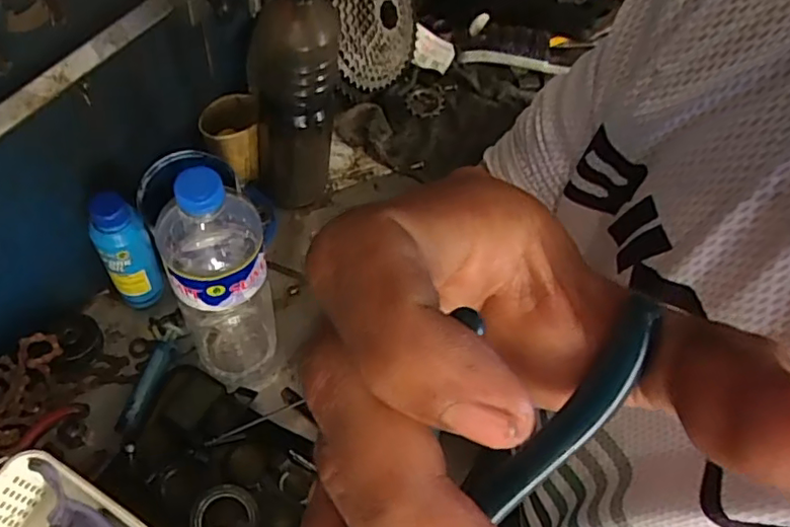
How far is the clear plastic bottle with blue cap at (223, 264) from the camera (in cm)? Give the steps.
Edge pixels: (185, 168), (263, 385)
Actual size ≈ 19.0 cm
Size in the image = √((263 − 185)² + (385 − 168)²) = 231 px
Focal length ≈ 600 px
Depth = focal length × actual size / size in the image = 600 × 19.0 / 231 = 49.4 cm
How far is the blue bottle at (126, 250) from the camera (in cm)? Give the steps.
Edge pixels: (98, 193), (153, 305)
Actual size ≈ 12.2 cm
Size in the image = √((153 − 98)² + (305 − 193)²) = 125 px
Depth = focal length × actual size / size in the image = 600 × 12.2 / 125 = 58.6 cm
